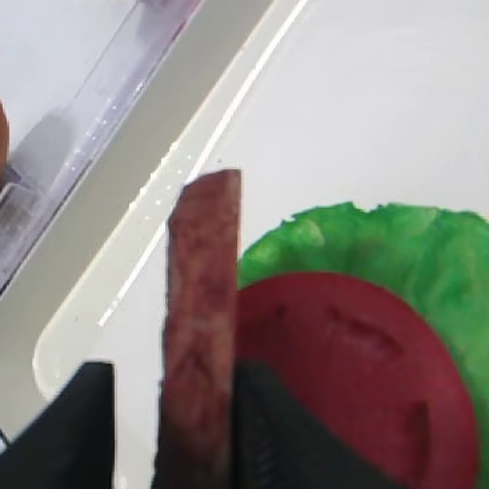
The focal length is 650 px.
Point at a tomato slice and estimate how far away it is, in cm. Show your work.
Position in the image: (348, 347)
Opposite edges: (261, 281), (477, 455)
Size in the image = √((477 - 261)² + (455 - 281)²) = 277 px
Actual size ≈ 7.0 cm
Depth = focal length · actual size / size in the image = 650 · 7.0 / 277 = 16.4 cm
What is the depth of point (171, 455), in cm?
11.1
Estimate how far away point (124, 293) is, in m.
0.255
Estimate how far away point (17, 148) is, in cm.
30.3
